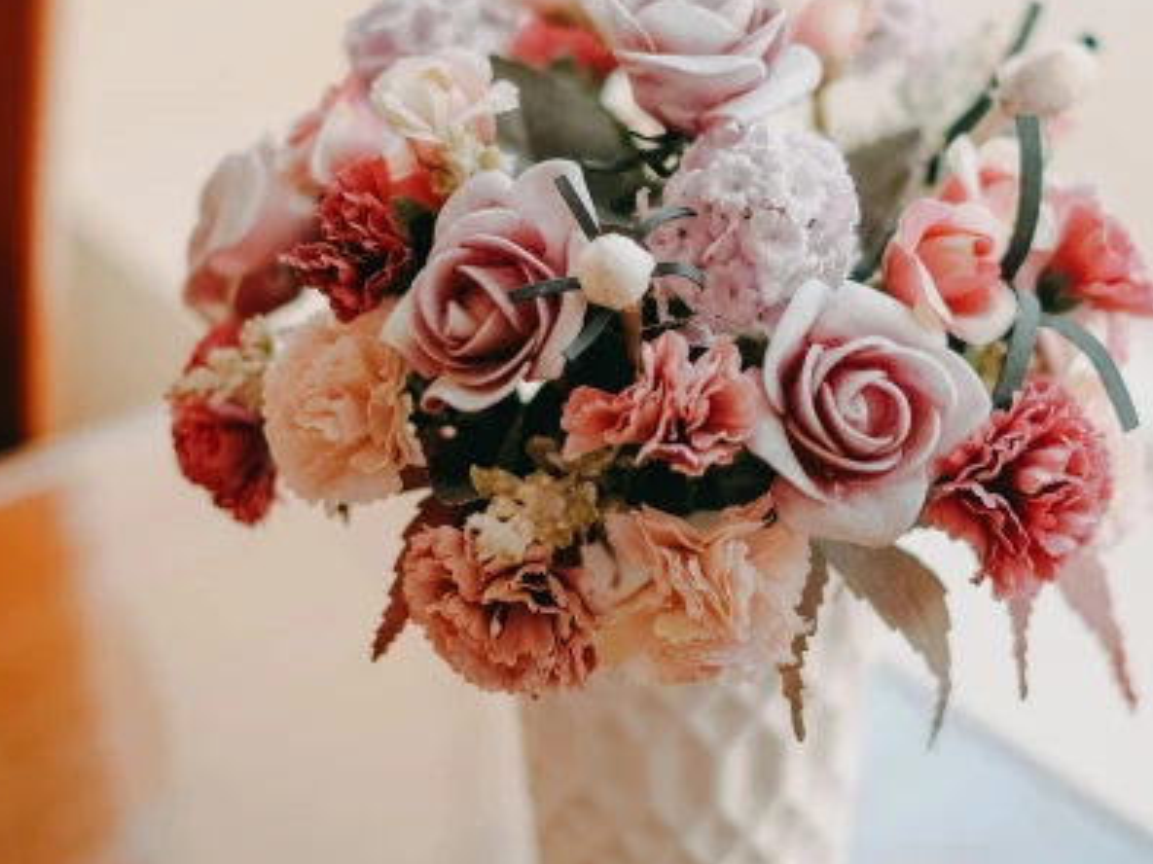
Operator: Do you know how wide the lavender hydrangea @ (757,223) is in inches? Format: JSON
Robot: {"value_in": 2.1}
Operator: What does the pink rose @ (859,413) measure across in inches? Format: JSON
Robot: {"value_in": 2.2}
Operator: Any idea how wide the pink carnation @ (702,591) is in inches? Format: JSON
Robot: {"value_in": 1.9}
